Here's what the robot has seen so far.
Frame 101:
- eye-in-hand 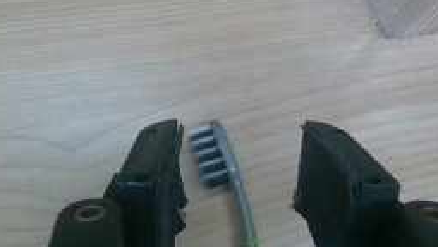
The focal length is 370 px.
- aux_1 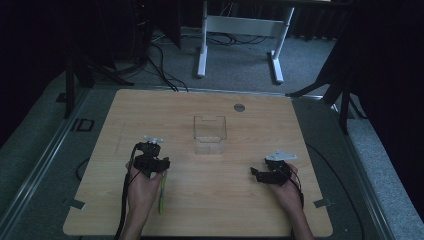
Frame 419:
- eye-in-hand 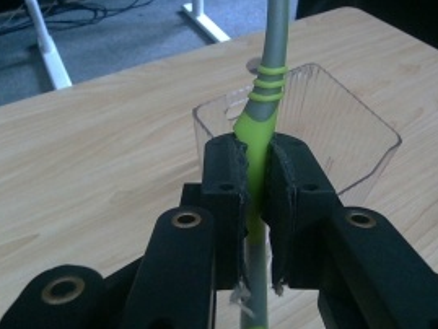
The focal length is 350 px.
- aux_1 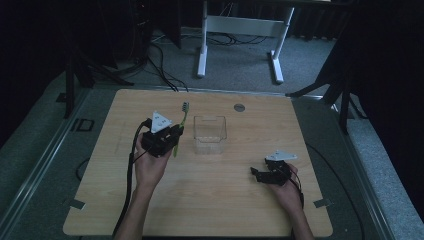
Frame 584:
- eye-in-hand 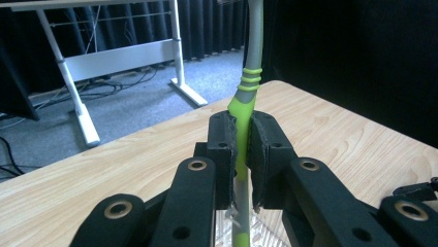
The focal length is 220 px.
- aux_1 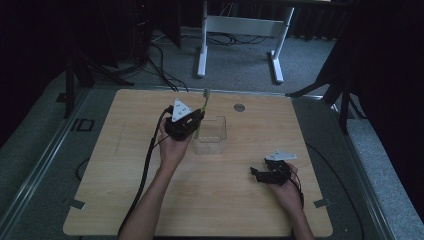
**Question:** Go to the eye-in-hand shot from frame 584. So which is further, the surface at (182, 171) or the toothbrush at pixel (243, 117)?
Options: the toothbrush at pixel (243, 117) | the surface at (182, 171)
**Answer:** the toothbrush at pixel (243, 117)

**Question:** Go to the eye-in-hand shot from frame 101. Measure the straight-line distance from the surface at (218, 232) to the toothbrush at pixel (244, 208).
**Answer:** 1.7 cm

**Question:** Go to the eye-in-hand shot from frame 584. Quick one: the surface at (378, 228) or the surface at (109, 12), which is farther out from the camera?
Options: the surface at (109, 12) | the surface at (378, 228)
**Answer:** the surface at (109, 12)

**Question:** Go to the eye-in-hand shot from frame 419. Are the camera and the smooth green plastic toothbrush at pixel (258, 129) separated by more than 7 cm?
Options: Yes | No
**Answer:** Yes

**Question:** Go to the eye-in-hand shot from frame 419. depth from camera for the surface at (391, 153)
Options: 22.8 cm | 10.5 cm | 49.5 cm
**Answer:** 22.8 cm

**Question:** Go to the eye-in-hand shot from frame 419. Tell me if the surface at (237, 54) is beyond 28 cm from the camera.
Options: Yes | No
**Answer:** Yes

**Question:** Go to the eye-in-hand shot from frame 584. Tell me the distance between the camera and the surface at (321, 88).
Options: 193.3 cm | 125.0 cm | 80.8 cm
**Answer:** 125.0 cm

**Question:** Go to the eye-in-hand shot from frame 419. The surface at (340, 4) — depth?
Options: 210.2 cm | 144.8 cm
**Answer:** 144.8 cm

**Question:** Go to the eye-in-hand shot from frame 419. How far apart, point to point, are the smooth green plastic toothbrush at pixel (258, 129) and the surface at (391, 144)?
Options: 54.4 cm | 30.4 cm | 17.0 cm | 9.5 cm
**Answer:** 17.0 cm

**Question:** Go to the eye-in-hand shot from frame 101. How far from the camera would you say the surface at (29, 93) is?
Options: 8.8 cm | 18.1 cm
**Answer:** 18.1 cm

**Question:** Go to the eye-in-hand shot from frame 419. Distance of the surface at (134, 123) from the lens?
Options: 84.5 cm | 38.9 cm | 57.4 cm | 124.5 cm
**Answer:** 38.9 cm

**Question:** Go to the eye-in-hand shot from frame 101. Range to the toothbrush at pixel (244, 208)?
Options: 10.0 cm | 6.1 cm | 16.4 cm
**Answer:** 16.4 cm

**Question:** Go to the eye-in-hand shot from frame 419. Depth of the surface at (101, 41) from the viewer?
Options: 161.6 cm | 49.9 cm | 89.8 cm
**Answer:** 161.6 cm

